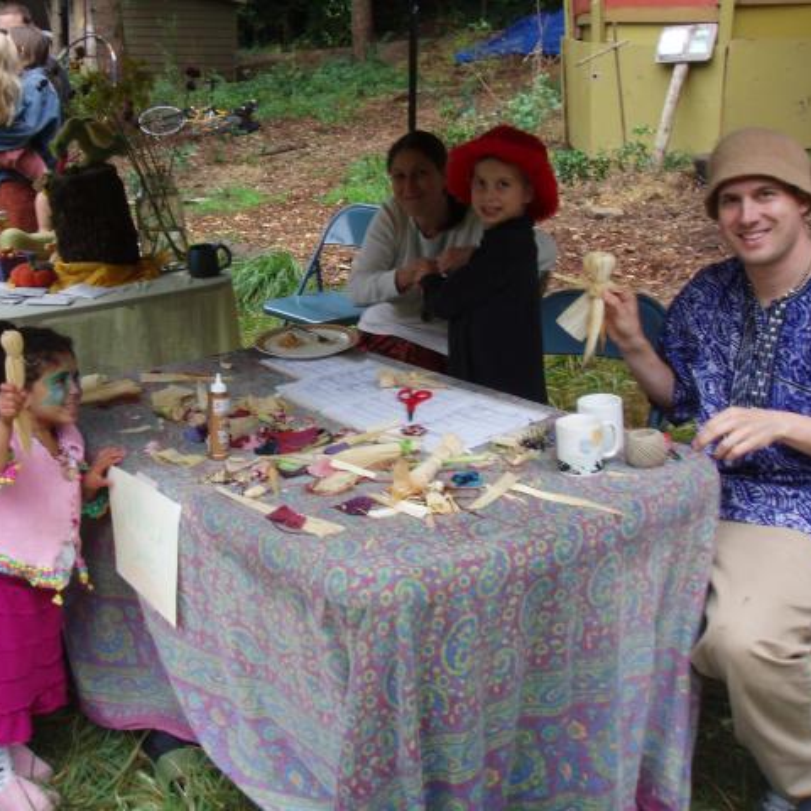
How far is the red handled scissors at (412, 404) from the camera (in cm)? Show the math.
Opposite edges: (431, 391), (407, 421)
True size parallel to the image plane ≈ 9.3 cm
Size in pixels = √((431 − 407)² + (421 − 391)²) = 38 px
Focal length ≈ 1000 px
Distance = focal length × true size ÷ size in pixels = 1000 × 9.3 ÷ 38 = 244.7 cm
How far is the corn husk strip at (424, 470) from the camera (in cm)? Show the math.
Opposite edges: (388, 489), (463, 449)
True size parallel to the image plane ≈ 16.5 cm
Size in pixels = √((463 − 388)² + (489 − 449)²) = 85 px
Distance = focal length × true size ÷ size in pixels = 1000 × 16.5 ÷ 85 = 194.1 cm
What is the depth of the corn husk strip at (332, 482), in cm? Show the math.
Opposite edges: (307, 489), (357, 476)
True size parallel to the image plane ≈ 10.0 cm
Size in pixels = √((357 − 307)² + (489 − 476)²) = 52 px
Distance = focal length × true size ÷ size in pixels = 1000 × 10.0 ÷ 52 = 192.3 cm
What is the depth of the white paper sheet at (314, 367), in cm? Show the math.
Opposite edges: (262, 365), (369, 362)
True size parallel to the image plane ≈ 29.9 cm
Size in pixels = √((369 − 262)² + (365 − 362)²) = 107 px
Distance = focal length × true size ÷ size in pixels = 1000 × 29.9 ÷ 107 = 279.4 cm
